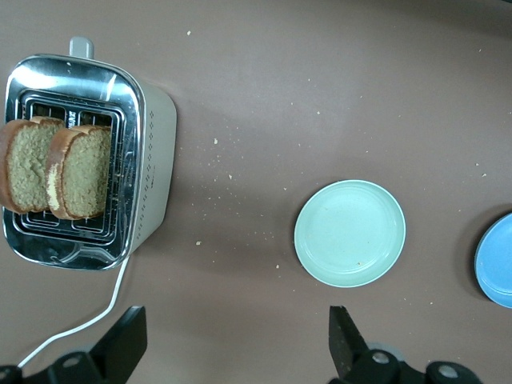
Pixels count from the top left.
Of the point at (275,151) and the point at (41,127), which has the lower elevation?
It's the point at (275,151).

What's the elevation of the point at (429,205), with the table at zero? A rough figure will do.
Its height is 0 cm.

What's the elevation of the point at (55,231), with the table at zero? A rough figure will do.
It's 18 cm up.

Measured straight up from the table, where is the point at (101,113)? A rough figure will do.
Its height is 18 cm.

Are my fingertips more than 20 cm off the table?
yes

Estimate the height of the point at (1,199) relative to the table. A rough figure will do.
It's 22 cm up.

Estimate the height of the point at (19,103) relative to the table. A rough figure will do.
It's 18 cm up.

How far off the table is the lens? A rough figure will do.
The camera is at 54 cm.

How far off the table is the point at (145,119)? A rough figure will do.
It's 17 cm up.

